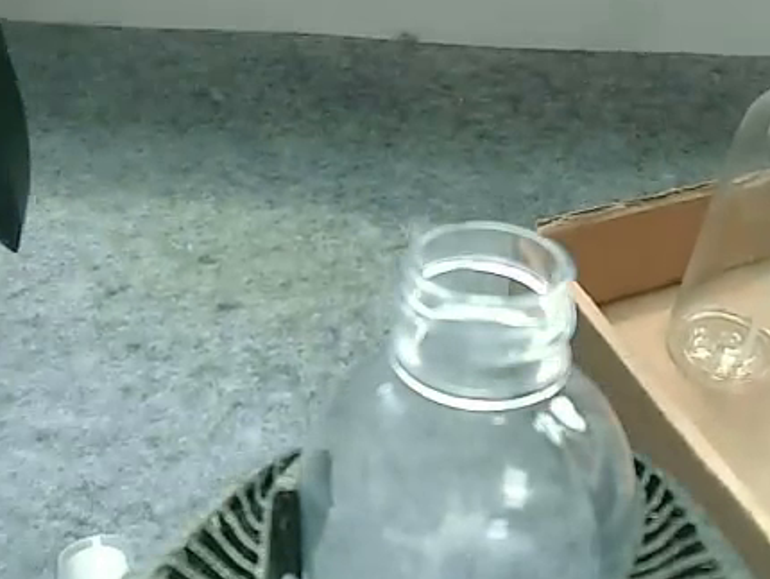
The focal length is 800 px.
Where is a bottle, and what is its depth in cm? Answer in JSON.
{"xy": [470, 490], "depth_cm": 9.5}
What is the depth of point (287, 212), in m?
0.33
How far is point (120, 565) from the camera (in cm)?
20.0
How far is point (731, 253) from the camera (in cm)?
24.1
